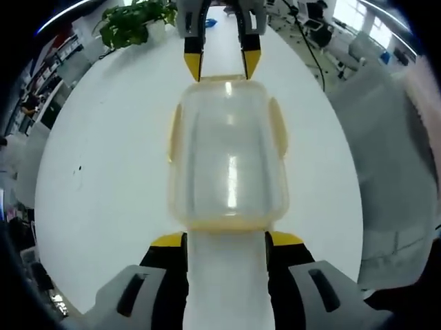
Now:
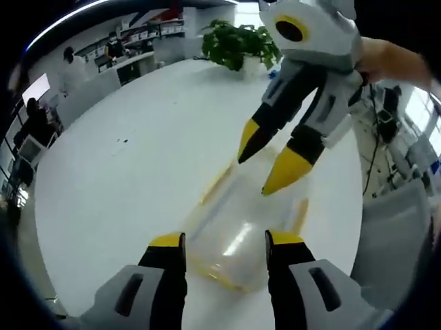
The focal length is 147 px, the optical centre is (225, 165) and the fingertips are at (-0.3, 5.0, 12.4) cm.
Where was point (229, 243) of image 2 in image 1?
[226, 188]
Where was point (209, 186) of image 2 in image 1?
[169, 138]
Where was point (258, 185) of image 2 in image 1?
[218, 116]
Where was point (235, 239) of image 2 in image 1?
[229, 179]
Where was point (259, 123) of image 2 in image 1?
[196, 52]
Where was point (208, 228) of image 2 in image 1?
[197, 184]
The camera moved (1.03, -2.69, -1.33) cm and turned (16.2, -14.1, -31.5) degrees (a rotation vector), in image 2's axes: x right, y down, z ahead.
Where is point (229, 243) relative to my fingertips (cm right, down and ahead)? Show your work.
Match in image 1: (226, 188)
Lens distortion: small
Corrected for the turn = (226, 188) rotated by (-16.2, 14.1, 31.5) degrees = (237, 240)
Parallax in x = 237 - 229 = 8 px, too small to triangulate
Estimated depth ≈ 19.1 cm
Right of the camera ≈ 0.6 cm
Down from the camera ≈ 11.3 cm
Offset = (right, down, depth) - fingertips = (0.6, 11.3, 19.1) - (-0.3, 5.0, 12.4) = (0.9, 6.3, 6.7) cm
Between the fingers? no
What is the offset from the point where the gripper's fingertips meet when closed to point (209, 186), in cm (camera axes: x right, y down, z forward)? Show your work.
Match in image 1: (169, 138)
Lens distortion: too large to triangulate
Estimated depth ≈ 24.8 cm
Right of the camera ≈ -2.6 cm
Down from the camera ≈ 3.7 cm
Offset = (right, down, depth) - fingertips = (-2.6, 3.7, 24.8) - (-0.3, 5.0, 12.4) = (-2.3, -1.3, 12.4) cm
Between the fingers? no
